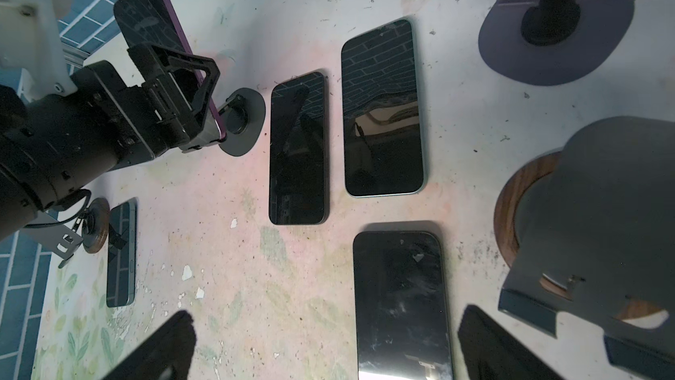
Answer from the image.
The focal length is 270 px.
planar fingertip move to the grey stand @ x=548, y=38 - right by 16.2 centimetres, up by 7.7 centimetres
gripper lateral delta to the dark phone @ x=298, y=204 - left by 2.2 centimetres
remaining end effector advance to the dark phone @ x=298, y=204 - 17.0 centimetres
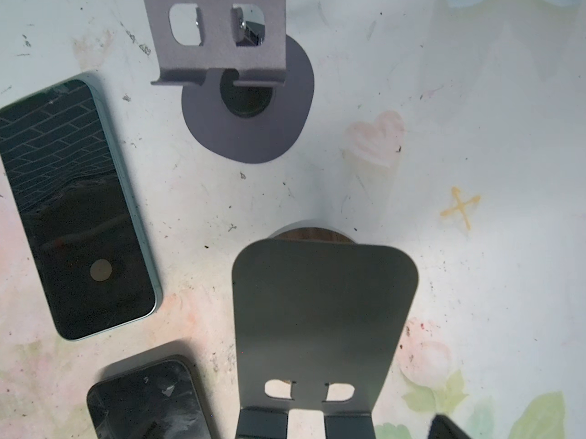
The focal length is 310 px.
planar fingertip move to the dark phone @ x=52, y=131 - left by 14.9 centimetres, up by 6.8 centimetres
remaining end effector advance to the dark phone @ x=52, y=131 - 14.8 centimetres
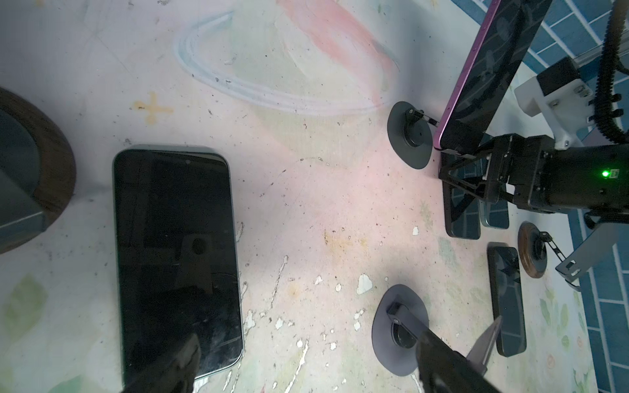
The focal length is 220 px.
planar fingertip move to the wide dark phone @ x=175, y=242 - left by 8.8 centimetres, up by 0.4 centimetres
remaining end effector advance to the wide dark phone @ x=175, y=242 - 6.8 centimetres
